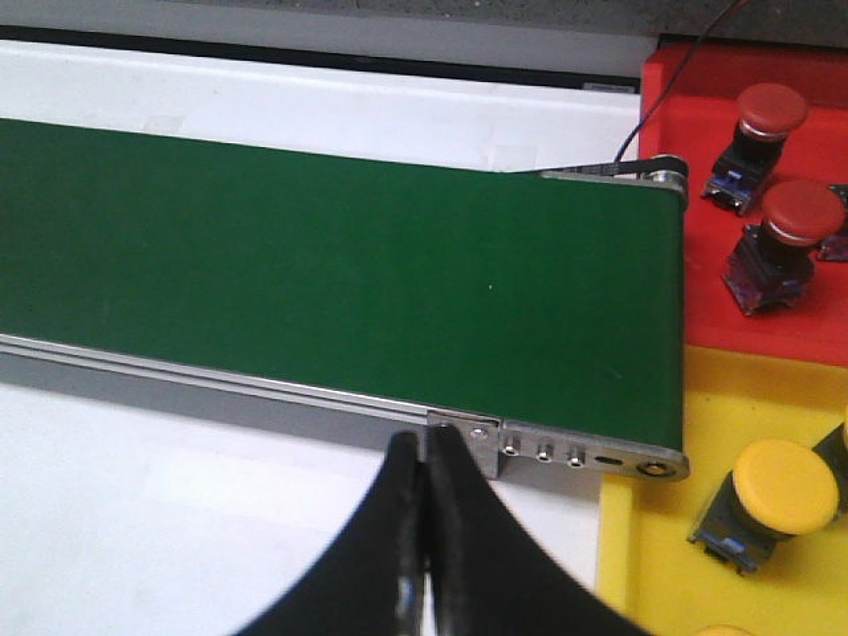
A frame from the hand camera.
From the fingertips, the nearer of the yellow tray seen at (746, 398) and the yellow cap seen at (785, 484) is the yellow cap.
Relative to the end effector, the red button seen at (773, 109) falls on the right.
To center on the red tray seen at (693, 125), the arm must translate right.
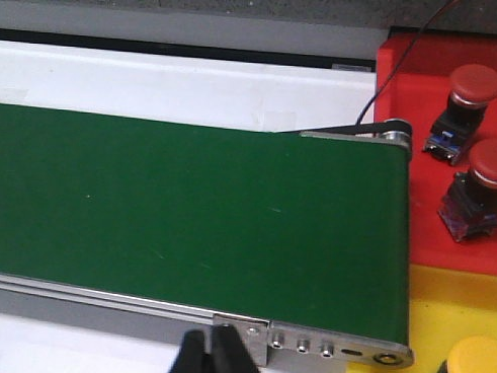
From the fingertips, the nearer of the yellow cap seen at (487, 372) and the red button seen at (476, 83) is the yellow cap.
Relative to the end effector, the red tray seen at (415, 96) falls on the right.
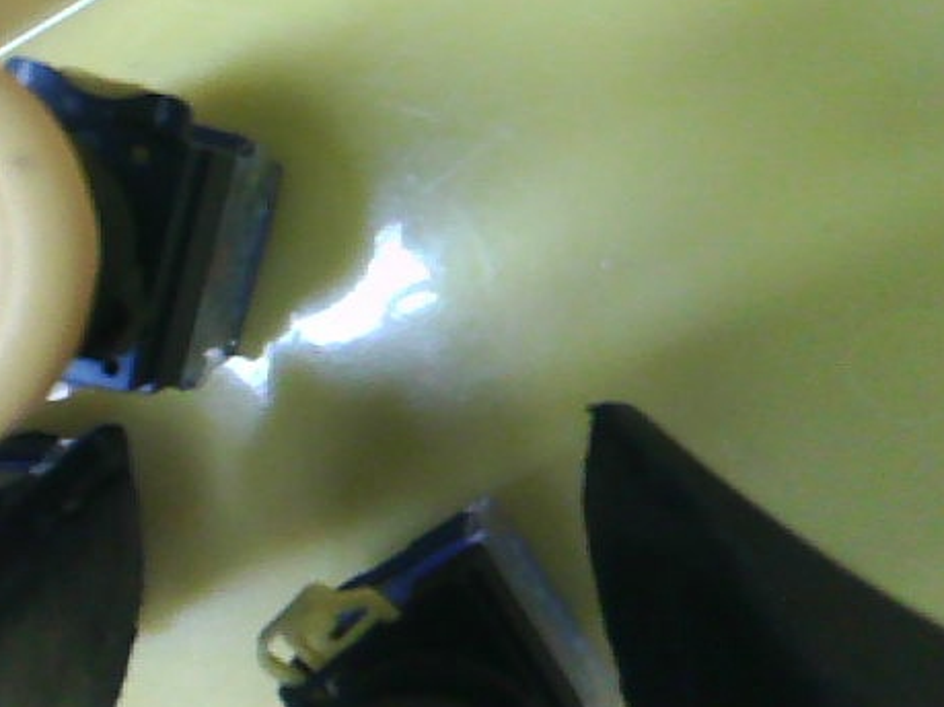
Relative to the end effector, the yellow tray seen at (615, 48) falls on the right.
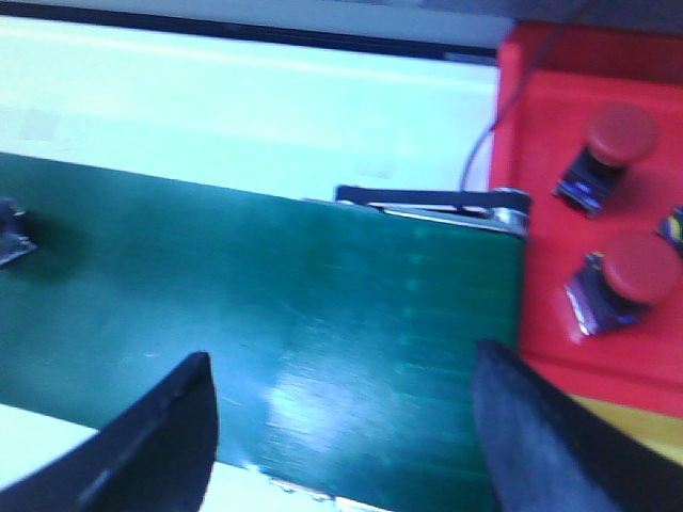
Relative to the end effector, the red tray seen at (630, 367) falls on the right.
